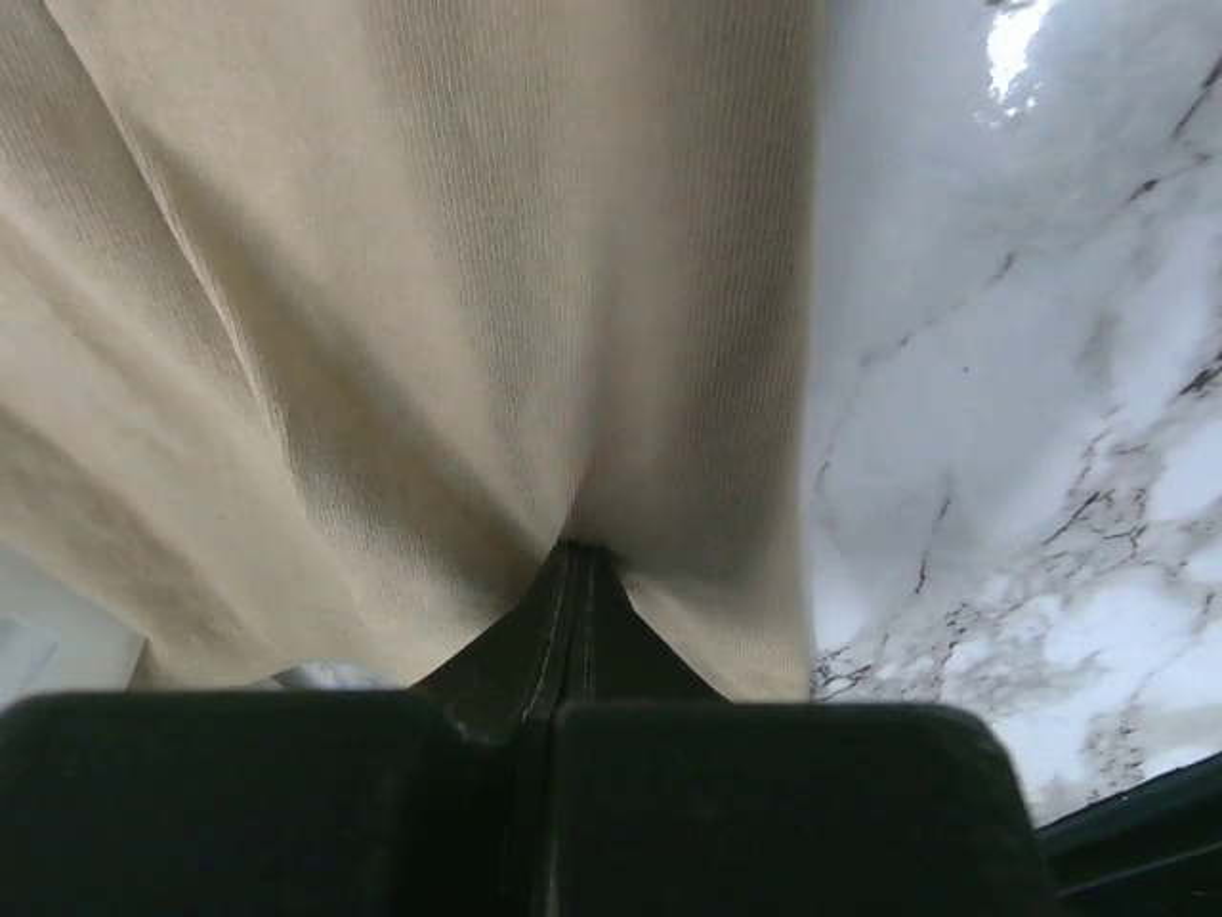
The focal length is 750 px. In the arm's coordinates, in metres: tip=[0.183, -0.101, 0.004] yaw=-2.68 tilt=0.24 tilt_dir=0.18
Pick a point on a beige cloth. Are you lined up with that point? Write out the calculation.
Beige cloth: pixel (396, 295)
Going straight down, the gripper lands at: (584, 561)
Error right in the image ~ -0.023 m
Error up in the image ~ 0.062 m
Image right, in the arm's axes = (cos(yaw), sin(yaw)) = (cos(-2.68), sin(-2.68)) = (-0.895, -0.445)
Image up, in the arm's axes = (-sin(yaw), cos(yaw)) = (0.445, -0.895)
Move = error right * image right + error up * image up = -0.023 * (-0.895, -0.445) + 0.062 * (0.445, -0.895) = (0.048, -0.045) m
Target = tip + move = (0.183, -0.101) + (0.048, -0.045) = (0.231, -0.146) m
Distance to move = sqrt(0.048**2 + (-0.045)**2) = 0.066 m
Lined up (within 0.02 m)? 0.066 >= 0.02, so no
